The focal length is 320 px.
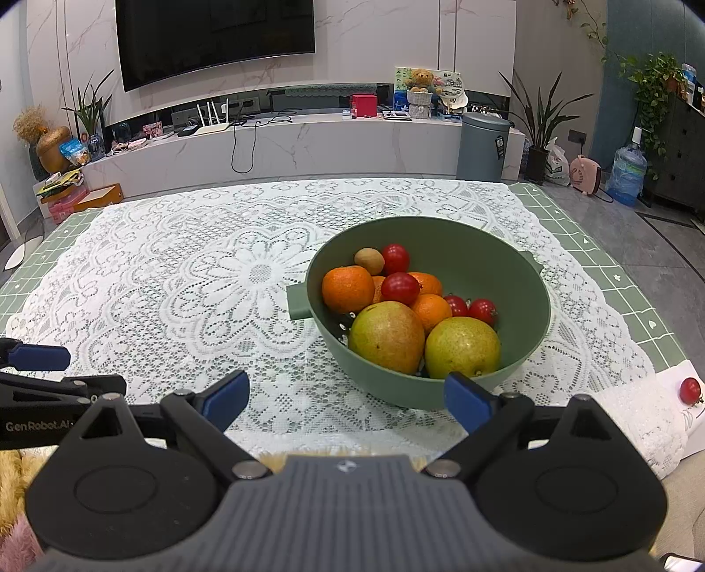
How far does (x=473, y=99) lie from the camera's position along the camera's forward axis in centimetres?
165.7

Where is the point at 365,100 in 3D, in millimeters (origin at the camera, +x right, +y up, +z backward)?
(97, 1070, -1582)

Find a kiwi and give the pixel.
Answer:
(369, 260)

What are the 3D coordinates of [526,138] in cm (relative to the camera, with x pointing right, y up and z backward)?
(112.2, 98.9, -168.5)

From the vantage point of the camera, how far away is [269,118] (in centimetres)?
166.3

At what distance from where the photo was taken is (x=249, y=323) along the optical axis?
327 millimetres

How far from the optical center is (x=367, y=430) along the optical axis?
0.787ft

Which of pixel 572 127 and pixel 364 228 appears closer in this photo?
pixel 364 228

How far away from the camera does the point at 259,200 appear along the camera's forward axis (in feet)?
1.819

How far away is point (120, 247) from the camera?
464 mm

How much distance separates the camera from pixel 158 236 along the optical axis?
47.9 centimetres

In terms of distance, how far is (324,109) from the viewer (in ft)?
5.721

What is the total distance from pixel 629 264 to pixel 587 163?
866mm

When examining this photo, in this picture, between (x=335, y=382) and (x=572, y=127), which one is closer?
(x=335, y=382)

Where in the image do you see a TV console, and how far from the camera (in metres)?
(273,144), 1.609 metres

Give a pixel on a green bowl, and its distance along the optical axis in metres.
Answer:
[524, 281], 0.265 metres

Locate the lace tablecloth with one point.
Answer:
[246, 272]

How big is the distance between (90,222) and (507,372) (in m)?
0.798

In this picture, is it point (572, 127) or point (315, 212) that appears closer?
point (315, 212)

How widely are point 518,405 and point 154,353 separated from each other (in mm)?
330

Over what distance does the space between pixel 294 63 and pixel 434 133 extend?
2.902 ft
